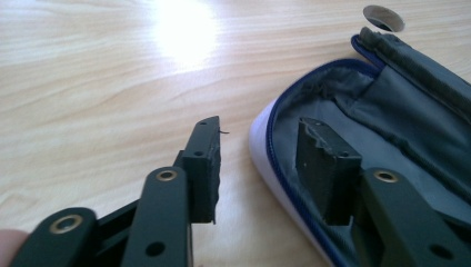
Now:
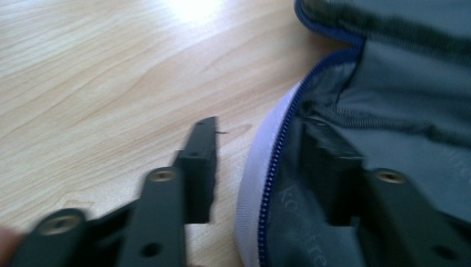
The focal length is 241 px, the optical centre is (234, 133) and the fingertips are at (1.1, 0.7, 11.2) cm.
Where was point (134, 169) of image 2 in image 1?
[87, 175]
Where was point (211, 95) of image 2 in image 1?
[174, 121]
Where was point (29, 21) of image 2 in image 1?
[20, 27]
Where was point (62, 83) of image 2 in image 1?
[37, 87]
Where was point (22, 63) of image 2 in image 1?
[3, 62]
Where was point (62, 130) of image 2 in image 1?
[25, 129]
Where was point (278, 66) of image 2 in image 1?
[237, 106]
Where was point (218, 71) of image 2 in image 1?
[184, 102]
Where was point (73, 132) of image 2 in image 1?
[36, 133]
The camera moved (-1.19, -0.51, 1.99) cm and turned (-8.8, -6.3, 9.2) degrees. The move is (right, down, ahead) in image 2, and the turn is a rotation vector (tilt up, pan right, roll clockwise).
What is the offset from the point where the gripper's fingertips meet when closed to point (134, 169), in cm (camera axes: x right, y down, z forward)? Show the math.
Match in image 1: (87, 175)
Lens distortion: small
Without the rotation = (87, 175) rotated by (8.8, 6.3, -9.2) degrees = (129, 156)
Parallax in y = 156 − 169 = -13 px
Pixels from centre = 156 − 133 = 23 px
Depth = (focal length × move down − pixels from centre × move ahead) / parallax = (241 × (-0.51) − 23 × 1.99) / (-13) = (-122.91 − 45.77) / (-13) = -168.68 / (-13) = 13.0 cm
Right of the camera = (x − centre x) × depth / focal length = (134 − 234) × 13.0 / 241 = -5.4 cm
Down from the camera = (y − centre y) × depth / focal length = (169 − 133) × 13.0 / 241 = 1.9 cm
From the fingertips = (right, down, depth) − fingertips = (-5.4, 1.9, 13.0) − (1.1, 0.7, 11.2) = (-6.5, 1.2, 1.8) cm
Between the fingers? no
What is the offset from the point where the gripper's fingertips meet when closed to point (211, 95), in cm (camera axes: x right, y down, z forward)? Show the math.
Match in image 1: (174, 121)
Lens distortion: small
Without the rotation = (174, 121) rotated by (8.8, 6.3, -9.2) degrees = (197, 92)
Parallax in x = 197 − 211 = -14 px
Pixels from centre = 197 − 234 = -37 px
Depth = (focal length × move right − pixels from centre × move ahead) / parallax = (241 × (-1.19) − (-37) × 1.99) / (-14) = (-286.79 − (-73.63)) / (-14) = -213.16 / (-14) = 15.2 cm
Right of the camera = (x − centre x) × depth / focal length = (211 − 234) × 15.2 / 241 = -1.5 cm
Down from the camera = (y − centre y) × depth / focal length = (95 − 133) × 15.2 / 241 = -2.4 cm
From the fingertips = (right, down, depth) − fingertips = (-1.5, -2.4, 15.2) − (1.1, 0.7, 11.2) = (-2.6, -3.1, 4.0) cm
Between the fingers? no
